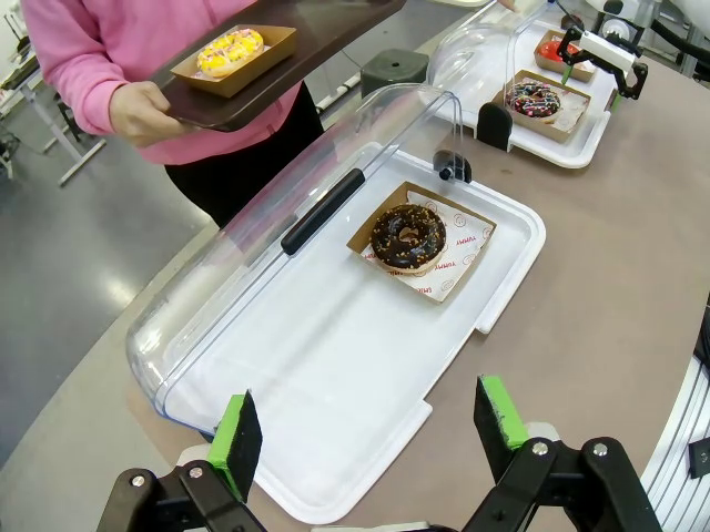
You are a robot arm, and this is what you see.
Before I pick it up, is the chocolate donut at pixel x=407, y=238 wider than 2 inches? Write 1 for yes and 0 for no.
1
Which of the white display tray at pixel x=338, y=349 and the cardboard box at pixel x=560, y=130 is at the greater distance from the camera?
the cardboard box
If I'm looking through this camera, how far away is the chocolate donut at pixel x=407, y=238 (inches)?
approx. 19.3 inches
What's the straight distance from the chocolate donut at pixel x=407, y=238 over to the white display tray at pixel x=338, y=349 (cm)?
approx. 15.8 centimetres
